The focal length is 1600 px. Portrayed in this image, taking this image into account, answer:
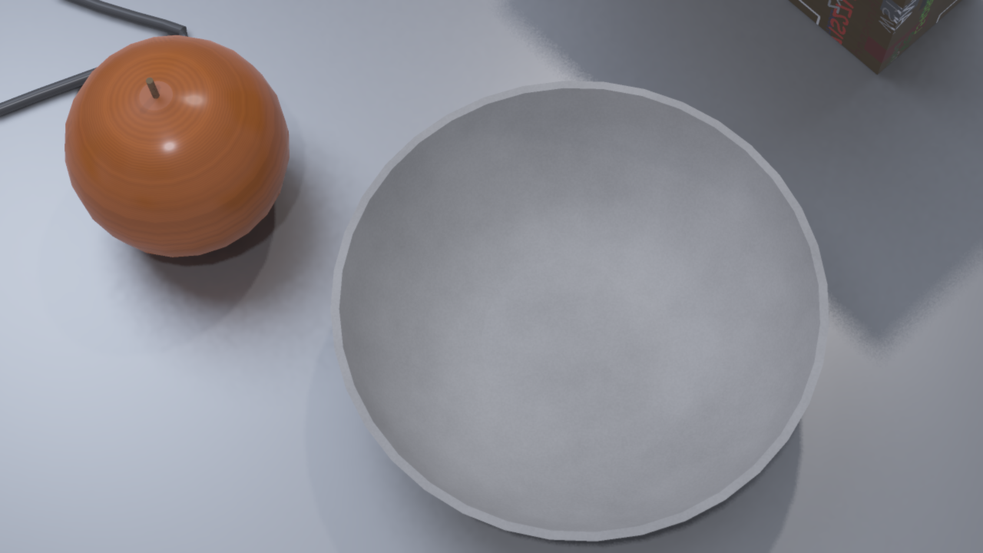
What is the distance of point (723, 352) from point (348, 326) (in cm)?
13.6

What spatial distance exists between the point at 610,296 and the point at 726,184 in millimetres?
59

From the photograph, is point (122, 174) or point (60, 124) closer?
point (122, 174)

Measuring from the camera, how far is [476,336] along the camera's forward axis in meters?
0.585

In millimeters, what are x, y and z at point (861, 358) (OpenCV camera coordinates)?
(135, 30, 582)

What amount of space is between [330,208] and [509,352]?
9.2 cm

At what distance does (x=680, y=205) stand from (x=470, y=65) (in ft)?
0.352

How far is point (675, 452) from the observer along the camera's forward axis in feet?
1.832

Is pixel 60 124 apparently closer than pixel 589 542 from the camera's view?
No

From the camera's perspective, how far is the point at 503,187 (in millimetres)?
595

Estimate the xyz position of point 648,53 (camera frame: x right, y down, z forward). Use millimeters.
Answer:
(63, -89, 636)

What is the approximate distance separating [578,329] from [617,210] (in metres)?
0.049

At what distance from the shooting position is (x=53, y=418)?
58.1cm

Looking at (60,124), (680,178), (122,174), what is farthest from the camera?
(60,124)

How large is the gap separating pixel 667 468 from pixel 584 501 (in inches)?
1.25

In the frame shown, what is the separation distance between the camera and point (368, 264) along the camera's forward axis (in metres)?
0.565

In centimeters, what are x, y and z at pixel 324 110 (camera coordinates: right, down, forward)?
(-6.6, -6.6, 62.9)

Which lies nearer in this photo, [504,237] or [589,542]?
[589,542]

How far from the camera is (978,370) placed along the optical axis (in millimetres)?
579

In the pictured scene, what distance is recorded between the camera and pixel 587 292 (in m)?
0.591

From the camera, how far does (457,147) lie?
1.907 ft

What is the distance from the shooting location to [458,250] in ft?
1.942

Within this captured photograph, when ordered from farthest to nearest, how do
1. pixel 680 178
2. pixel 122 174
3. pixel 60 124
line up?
pixel 60 124
pixel 680 178
pixel 122 174
